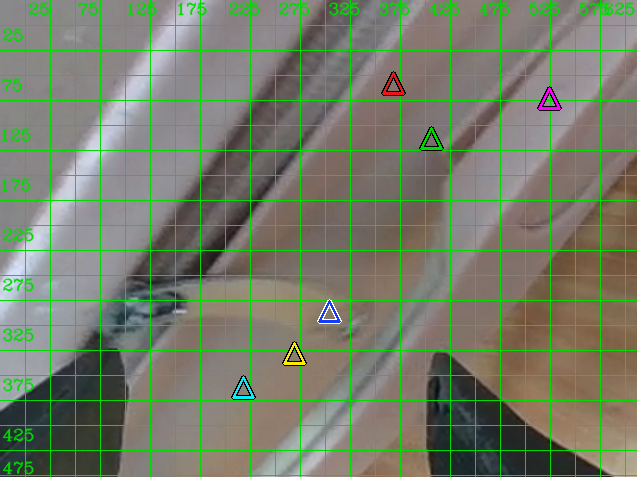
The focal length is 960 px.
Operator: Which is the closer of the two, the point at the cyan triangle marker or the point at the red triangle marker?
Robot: The point at the red triangle marker
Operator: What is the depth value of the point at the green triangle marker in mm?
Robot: Approximately 164 mm
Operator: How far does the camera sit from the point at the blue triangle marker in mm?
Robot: Approximately 171 mm
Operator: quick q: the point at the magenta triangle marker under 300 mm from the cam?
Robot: Yes
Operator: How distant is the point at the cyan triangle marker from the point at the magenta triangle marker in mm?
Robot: Approximately 78 mm
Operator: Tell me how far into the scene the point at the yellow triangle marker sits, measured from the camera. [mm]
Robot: Approximately 180 mm
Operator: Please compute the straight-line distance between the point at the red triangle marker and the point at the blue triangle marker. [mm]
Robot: Approximately 45 mm
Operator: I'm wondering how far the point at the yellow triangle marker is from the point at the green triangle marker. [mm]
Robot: Approximately 48 mm
